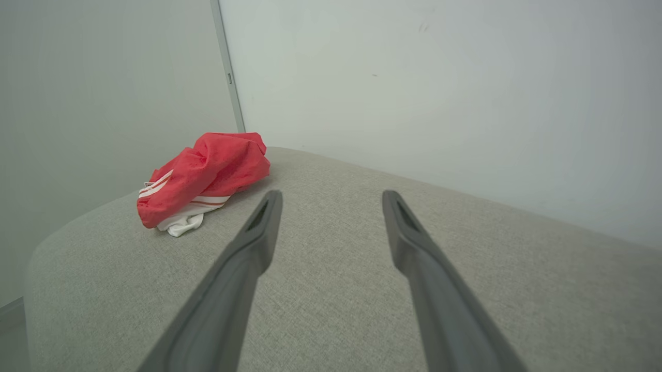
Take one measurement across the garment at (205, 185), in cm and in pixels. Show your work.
True span ≈ 9.5 cm
Edges: (181, 152), (221, 206)
Apparent span = √((221 − 181)² + (206 − 152)²) = 67 px
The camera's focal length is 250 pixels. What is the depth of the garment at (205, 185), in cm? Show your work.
Distance = focal length × true span ÷ apparent span = 250 × 9.5 ÷ 67 = 35.4 cm
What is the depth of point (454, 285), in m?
0.066
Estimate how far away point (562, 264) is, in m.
0.255
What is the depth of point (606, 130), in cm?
37.7
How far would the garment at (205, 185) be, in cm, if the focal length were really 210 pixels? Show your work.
Distance = focal length × true span ÷ apparent span = 210 × 9.5 ÷ 67 = 29.8 cm
